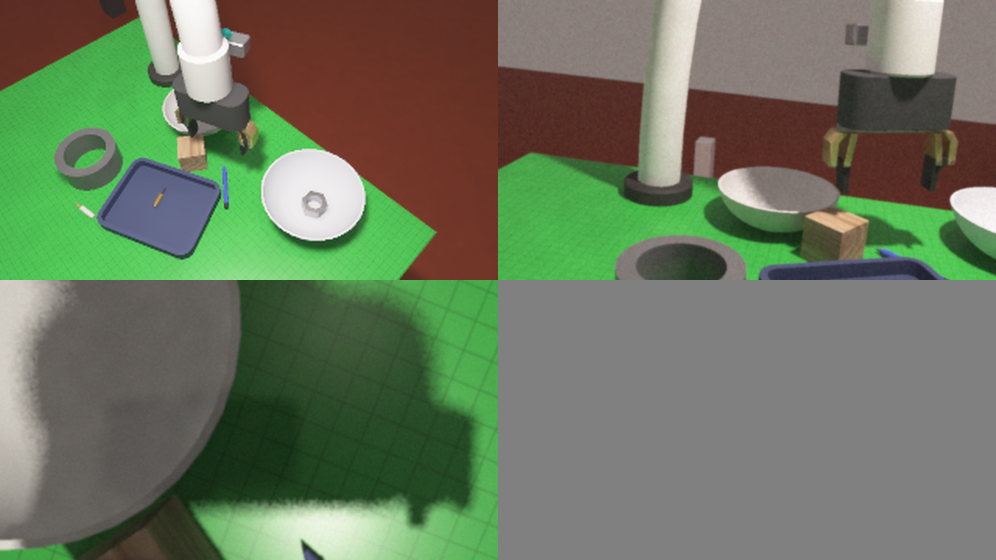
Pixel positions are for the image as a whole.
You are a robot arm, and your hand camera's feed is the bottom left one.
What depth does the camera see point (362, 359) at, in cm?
About 21.3 centimeters.
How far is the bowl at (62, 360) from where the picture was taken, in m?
About 0.218 meters.
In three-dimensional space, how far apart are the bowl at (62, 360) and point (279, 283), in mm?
About 88 millimeters.
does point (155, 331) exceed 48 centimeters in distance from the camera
No.
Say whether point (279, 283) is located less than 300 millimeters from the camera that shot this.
Yes.
